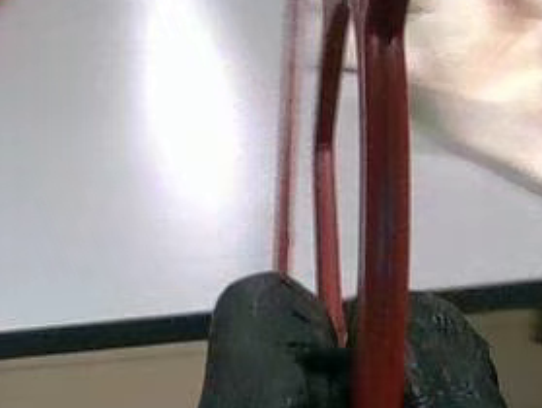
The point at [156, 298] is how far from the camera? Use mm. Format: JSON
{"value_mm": 319}

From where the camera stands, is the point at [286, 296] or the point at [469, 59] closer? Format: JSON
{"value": "point at [286, 296]"}

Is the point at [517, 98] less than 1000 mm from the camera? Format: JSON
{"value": true}

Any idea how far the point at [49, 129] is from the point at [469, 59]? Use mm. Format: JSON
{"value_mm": 249}

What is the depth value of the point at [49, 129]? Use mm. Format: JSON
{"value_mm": 479}

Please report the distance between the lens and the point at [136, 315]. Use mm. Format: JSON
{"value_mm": 309}

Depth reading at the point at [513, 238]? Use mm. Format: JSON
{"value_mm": 337}

